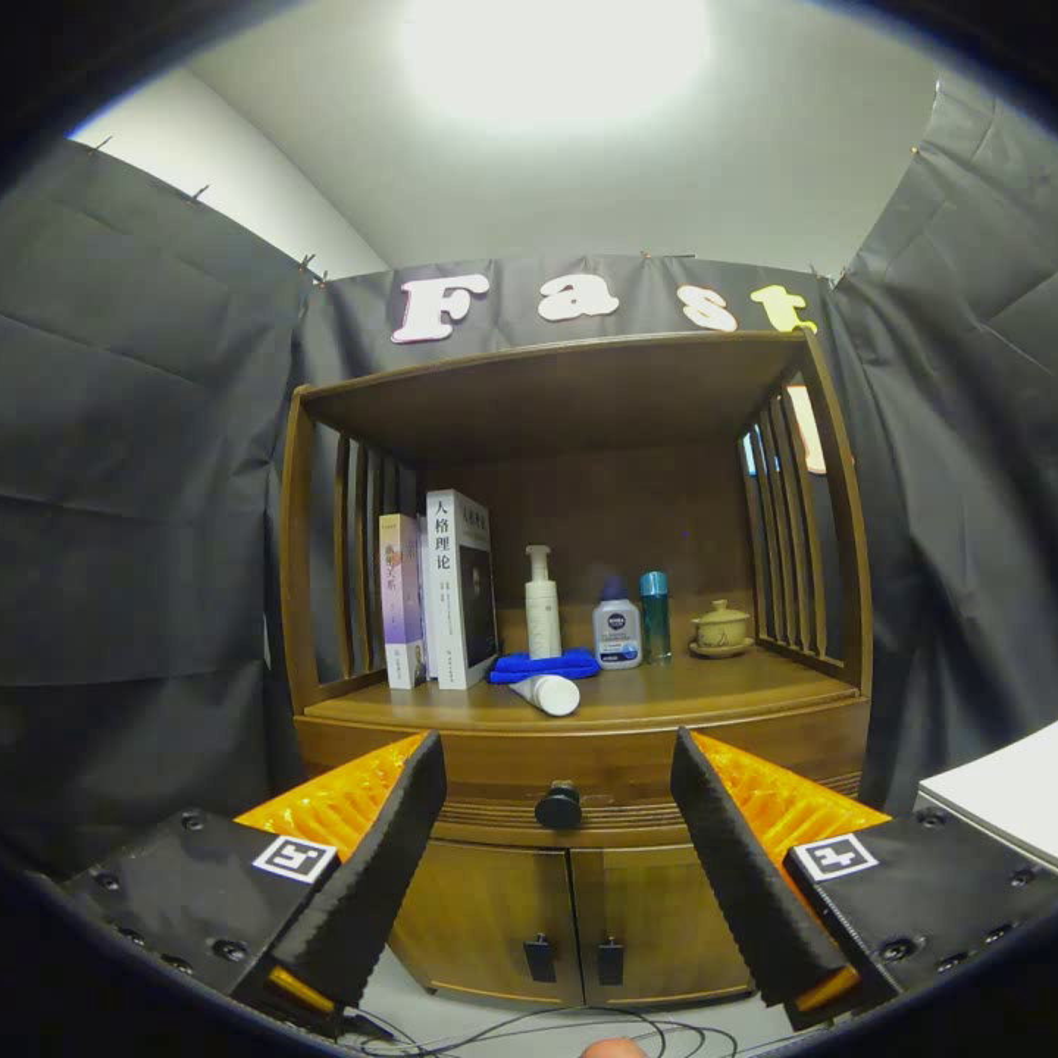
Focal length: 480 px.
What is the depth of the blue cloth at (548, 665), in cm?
60.1
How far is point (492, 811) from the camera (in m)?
0.35
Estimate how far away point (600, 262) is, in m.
1.26
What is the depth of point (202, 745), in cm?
68.5
